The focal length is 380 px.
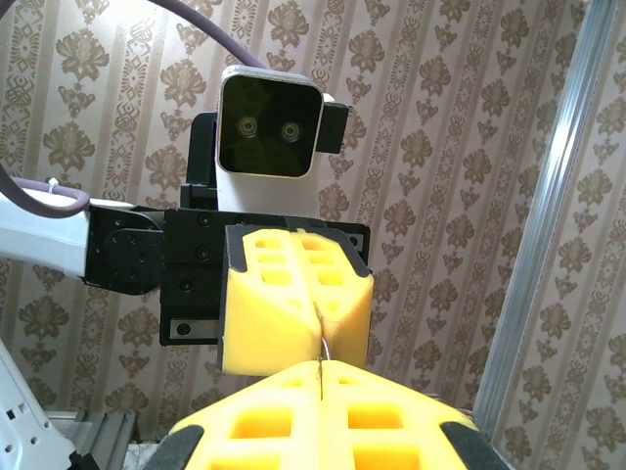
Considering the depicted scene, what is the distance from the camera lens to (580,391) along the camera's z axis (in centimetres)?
68.8

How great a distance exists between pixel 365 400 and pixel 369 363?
73.9cm

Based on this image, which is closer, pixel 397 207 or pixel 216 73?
pixel 216 73

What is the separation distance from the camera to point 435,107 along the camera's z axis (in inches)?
28.12

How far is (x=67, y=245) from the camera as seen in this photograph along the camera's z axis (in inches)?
10.32

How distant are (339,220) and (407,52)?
0.325 meters

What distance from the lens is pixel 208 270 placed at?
0.560 ft

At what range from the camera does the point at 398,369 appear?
2.587ft

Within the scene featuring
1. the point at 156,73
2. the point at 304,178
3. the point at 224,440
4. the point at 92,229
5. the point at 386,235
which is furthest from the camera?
the point at 386,235

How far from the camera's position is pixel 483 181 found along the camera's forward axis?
77.0cm

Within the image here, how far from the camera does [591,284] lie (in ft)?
2.295

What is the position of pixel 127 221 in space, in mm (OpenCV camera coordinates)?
(-126, -9, 254)

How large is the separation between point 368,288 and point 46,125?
615mm

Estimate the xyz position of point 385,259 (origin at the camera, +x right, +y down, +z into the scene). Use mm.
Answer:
(135, 49, 739)

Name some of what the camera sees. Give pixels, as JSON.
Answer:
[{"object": "keyring wire", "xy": [326, 349]}]

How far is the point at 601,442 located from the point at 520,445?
0.172 meters

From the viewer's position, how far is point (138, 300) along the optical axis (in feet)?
2.043

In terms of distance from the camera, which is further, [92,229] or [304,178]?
[92,229]
